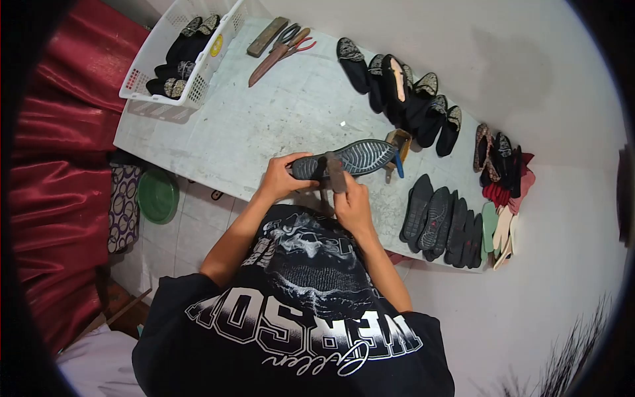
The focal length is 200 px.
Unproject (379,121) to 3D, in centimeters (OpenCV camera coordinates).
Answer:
(20.0, -25.9, 65.9)

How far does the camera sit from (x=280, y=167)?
44.7 cm

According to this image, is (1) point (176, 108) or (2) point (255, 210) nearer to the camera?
(2) point (255, 210)

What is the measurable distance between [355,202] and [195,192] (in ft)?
4.566

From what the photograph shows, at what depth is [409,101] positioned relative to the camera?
57.5cm

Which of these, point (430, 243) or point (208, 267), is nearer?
point (208, 267)

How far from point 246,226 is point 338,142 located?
39.9cm

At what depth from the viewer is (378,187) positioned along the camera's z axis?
0.681 metres

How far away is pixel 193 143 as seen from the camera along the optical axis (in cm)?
58.2

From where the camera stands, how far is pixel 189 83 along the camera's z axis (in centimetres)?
41.0

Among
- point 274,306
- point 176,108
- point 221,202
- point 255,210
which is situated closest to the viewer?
point 274,306

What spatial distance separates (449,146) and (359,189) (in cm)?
56.9

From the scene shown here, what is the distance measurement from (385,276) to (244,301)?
292mm

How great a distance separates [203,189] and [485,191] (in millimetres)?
1760

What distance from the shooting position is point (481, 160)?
0.673 metres

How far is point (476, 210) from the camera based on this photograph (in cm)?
74.0

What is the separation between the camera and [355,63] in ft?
2.012

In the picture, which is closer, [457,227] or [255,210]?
[255,210]

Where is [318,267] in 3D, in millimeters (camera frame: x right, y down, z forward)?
(-6, 112, 310)

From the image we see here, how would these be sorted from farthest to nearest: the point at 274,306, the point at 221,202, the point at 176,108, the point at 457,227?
the point at 221,202
the point at 457,227
the point at 176,108
the point at 274,306

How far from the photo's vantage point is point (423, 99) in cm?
58.7

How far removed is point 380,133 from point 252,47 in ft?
1.828

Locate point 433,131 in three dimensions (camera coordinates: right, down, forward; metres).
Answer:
(0.403, -0.237, 0.638)
